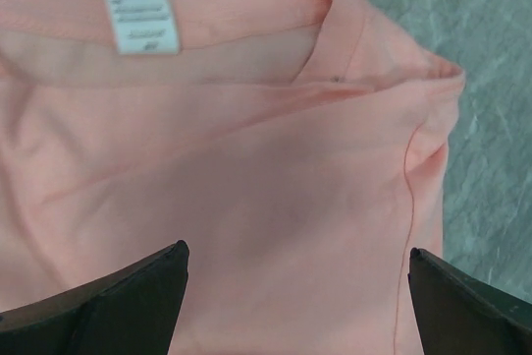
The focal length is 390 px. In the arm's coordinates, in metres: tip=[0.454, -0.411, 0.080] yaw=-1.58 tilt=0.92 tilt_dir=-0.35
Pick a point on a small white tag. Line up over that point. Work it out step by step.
Small white tag: at (140, 12)
Where the gripper would land: (258, 239)
Offset right in the image ≈ -0.057 m
Offset up in the image ≈ 0.103 m
Image right, in the arm's axes = (cos(yaw), sin(yaw)) = (cos(-1.58), sin(-1.58)) = (-0.009, -1.000)
Image up, in the arm's axes = (-sin(yaw), cos(yaw)) = (1.000, -0.009)
Move = offset right × image right + offset up × image up = -0.057 × (-0.009, -1.000) + 0.103 × (1.000, -0.009) = (0.104, 0.056) m
Goal = tip + move = (0.454, -0.411) + (0.104, 0.056) = (0.558, -0.355) m
Distance to move = √(0.104² + 0.056²) = 0.118 m
Already lined up (within 0.02 m)? 0.118 ≥ 0.02, so no
